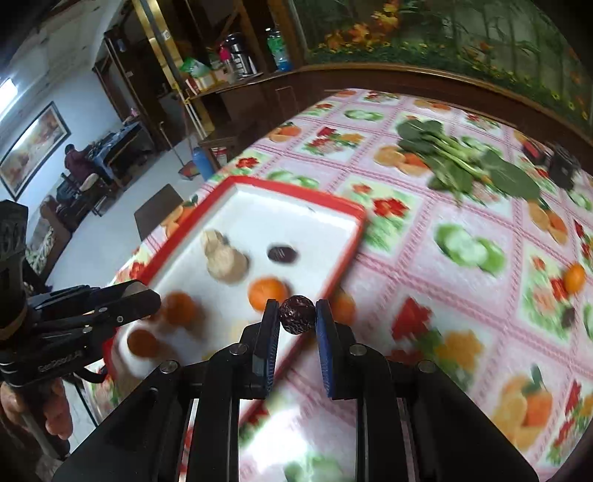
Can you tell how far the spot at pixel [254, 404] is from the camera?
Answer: Around 135 millimeters.
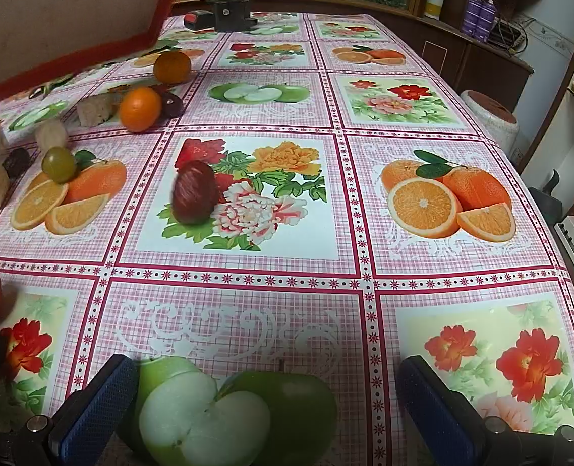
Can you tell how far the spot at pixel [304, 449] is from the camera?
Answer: Around 87 millimeters.
